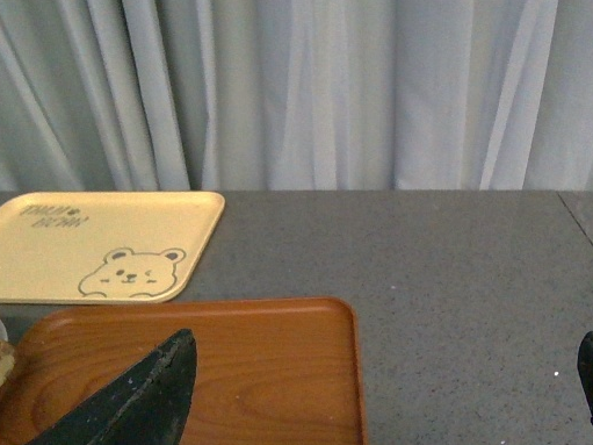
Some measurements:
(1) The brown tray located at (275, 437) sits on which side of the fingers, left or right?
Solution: Left, that's it.
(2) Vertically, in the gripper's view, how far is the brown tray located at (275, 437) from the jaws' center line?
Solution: Just 233 mm down.
